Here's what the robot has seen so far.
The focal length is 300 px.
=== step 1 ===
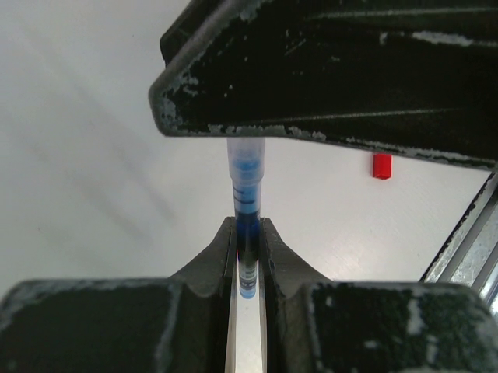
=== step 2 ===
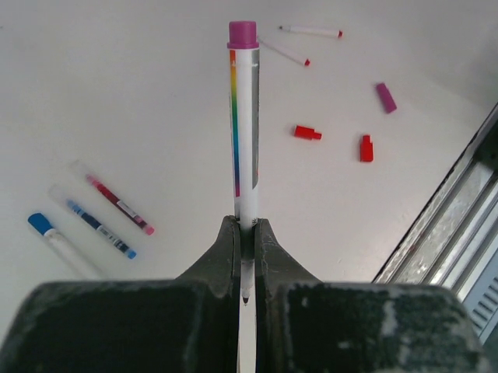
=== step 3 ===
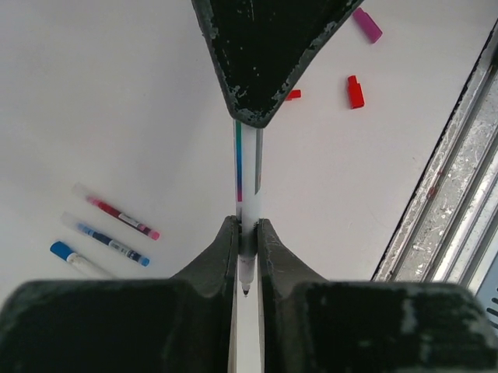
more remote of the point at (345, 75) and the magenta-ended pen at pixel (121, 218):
the magenta-ended pen at pixel (121, 218)
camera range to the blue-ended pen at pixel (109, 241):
0.390 metres
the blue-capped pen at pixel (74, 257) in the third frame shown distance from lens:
0.397 metres
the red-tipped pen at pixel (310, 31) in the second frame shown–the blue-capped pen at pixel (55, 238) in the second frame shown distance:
0.431 metres
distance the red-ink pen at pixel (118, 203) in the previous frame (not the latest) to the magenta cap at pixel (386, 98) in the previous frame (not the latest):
0.368 metres
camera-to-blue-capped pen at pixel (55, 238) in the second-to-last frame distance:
0.370 metres
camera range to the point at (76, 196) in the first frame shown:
0.231 metres
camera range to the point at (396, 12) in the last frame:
0.324 metres
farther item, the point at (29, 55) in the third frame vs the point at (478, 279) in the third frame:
the point at (29, 55) in the third frame
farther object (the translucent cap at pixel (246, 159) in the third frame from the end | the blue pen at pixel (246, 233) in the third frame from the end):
the blue pen
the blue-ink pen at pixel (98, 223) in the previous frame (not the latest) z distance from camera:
0.378 metres
